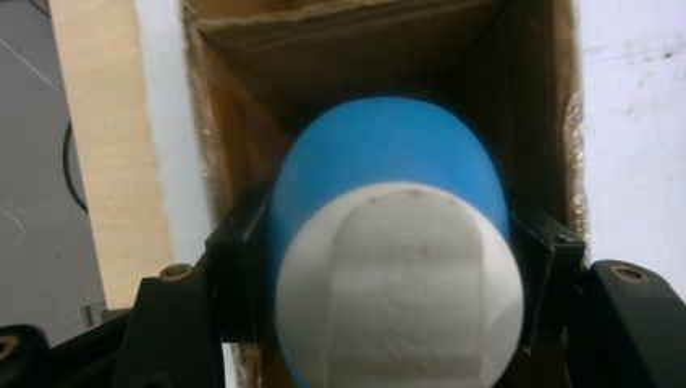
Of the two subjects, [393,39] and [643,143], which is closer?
[393,39]

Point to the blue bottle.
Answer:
[389, 201]

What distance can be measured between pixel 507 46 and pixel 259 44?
78 millimetres

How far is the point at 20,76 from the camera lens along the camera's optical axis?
1.01m

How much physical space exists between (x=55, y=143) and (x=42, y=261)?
360 mm

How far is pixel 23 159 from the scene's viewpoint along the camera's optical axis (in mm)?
1028

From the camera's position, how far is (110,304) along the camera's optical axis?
30.7 centimetres

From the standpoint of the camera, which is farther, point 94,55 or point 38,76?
point 38,76

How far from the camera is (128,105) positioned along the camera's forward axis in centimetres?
28.9

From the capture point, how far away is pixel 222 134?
10.2 cm

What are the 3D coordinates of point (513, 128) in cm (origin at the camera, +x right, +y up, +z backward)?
(5.6, 2.2, -11.5)

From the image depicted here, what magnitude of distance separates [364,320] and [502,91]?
0.10 meters

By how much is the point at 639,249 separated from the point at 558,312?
228 mm

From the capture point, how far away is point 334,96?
18.0cm

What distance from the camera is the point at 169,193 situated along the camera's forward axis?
28.1cm

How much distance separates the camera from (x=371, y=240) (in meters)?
0.06

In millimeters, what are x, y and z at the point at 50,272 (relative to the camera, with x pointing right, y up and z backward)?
(-882, -236, -1050)

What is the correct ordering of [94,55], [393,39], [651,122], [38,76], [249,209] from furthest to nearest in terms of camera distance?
[38,76] → [94,55] → [651,122] → [393,39] → [249,209]
